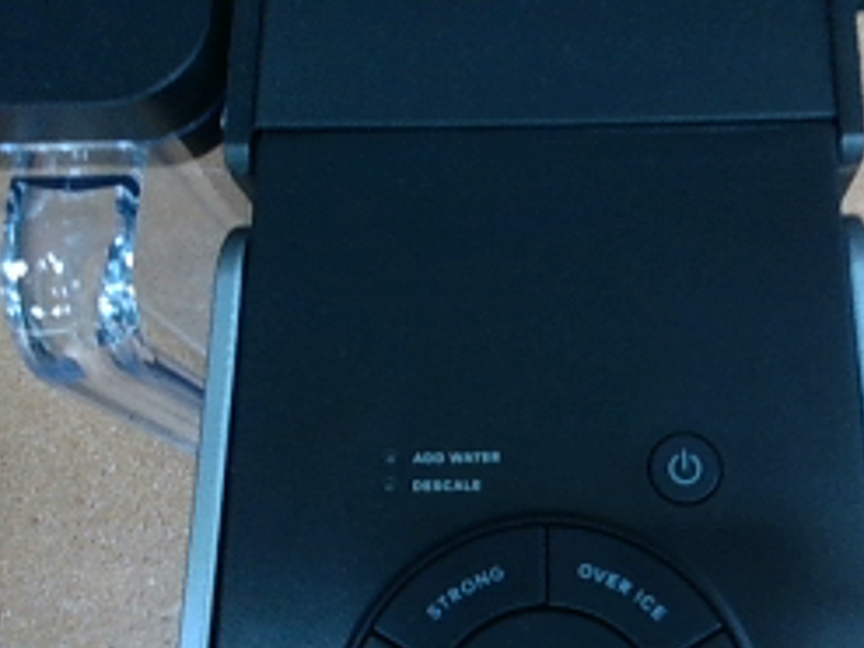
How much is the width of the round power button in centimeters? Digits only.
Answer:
1.1
